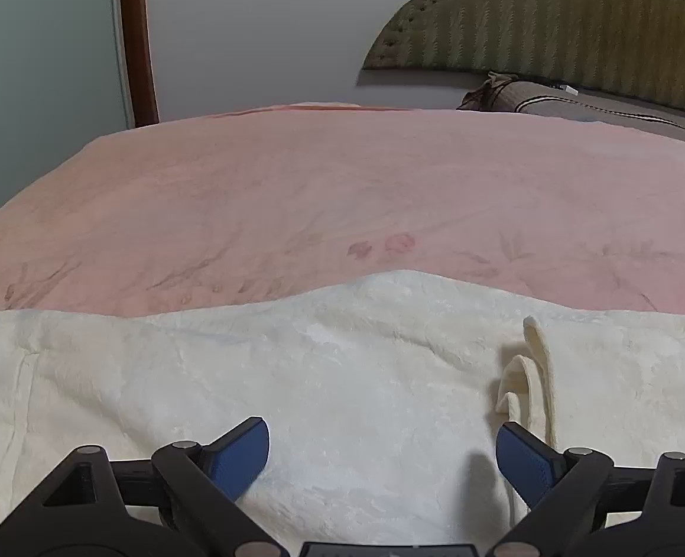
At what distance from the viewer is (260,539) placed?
63 mm

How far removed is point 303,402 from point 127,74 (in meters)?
1.473

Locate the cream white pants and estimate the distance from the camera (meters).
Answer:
(370,374), 0.195 meters

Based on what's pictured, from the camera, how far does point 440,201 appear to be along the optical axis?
1.162ft

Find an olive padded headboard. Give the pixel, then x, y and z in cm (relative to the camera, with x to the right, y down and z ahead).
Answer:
[601,26], at (78.9, -84.4, 107.3)

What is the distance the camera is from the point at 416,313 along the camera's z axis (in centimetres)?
21.6

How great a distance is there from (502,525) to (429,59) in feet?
4.389

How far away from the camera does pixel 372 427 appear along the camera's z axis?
17.3cm

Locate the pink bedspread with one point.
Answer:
[394, 192]

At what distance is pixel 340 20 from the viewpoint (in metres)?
1.199

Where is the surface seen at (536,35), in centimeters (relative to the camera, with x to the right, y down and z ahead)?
(57.1, -77.6, 113.0)

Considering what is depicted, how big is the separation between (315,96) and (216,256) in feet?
3.914

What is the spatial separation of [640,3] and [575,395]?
153.9 centimetres

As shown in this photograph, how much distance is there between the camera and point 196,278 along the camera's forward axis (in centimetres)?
27.0

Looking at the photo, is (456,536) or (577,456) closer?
(577,456)

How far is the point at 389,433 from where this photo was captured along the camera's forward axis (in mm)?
170

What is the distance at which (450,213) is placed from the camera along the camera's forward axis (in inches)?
13.30

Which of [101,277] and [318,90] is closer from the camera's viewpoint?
[101,277]

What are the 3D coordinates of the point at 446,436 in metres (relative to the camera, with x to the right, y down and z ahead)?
(0.041, 0.063, 0.166)

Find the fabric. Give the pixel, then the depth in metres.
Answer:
(530, 381), 0.166 metres

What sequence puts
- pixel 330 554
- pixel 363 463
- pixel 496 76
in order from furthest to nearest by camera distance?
pixel 496 76, pixel 363 463, pixel 330 554
